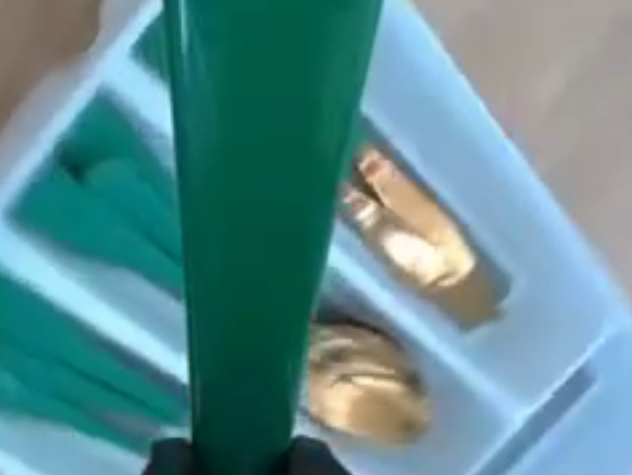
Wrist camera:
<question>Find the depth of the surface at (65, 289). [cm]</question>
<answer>24.8</answer>
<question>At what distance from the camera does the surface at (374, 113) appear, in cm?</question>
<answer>29.1</answer>
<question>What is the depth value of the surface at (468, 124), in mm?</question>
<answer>294</answer>
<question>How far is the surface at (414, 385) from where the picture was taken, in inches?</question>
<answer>13.4</answer>
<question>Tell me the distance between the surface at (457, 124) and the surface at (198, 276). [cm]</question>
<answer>21.6</answer>
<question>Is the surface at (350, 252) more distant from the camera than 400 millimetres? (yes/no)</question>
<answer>no</answer>
